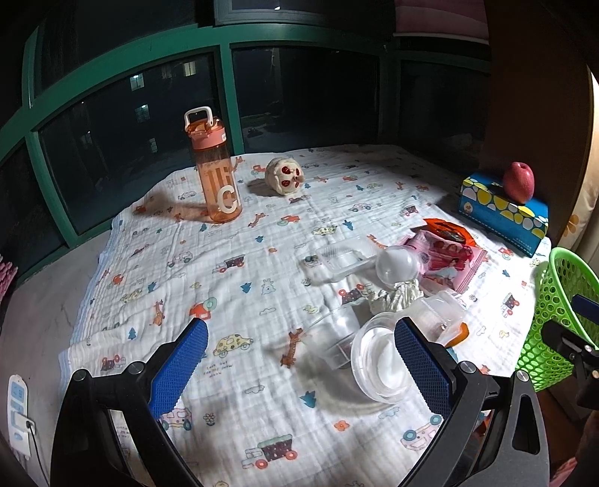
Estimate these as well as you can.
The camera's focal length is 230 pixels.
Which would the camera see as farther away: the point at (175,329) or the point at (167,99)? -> The point at (167,99)
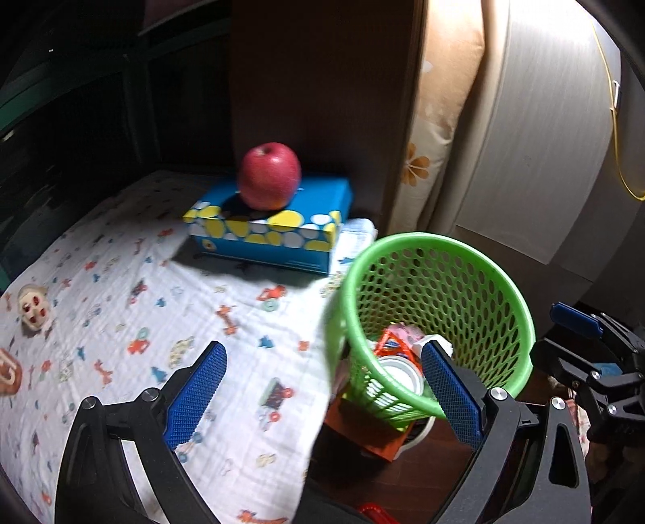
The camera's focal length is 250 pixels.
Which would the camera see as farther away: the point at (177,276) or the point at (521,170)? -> The point at (521,170)
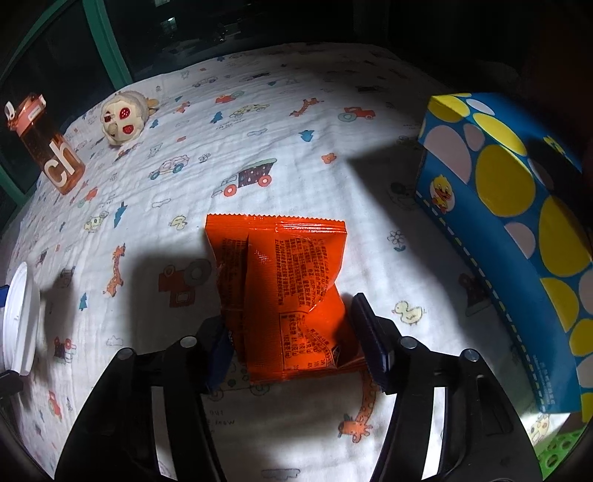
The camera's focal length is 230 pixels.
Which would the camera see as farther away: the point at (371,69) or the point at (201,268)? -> The point at (371,69)
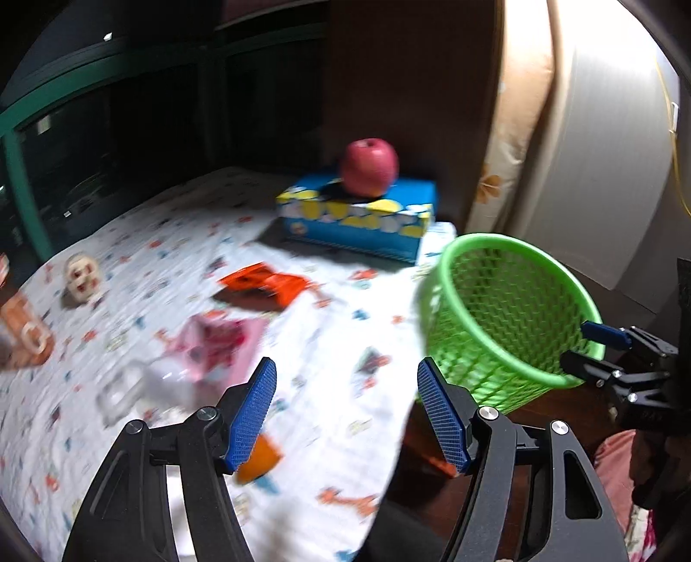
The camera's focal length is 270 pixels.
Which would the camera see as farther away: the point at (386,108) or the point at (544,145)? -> The point at (544,145)
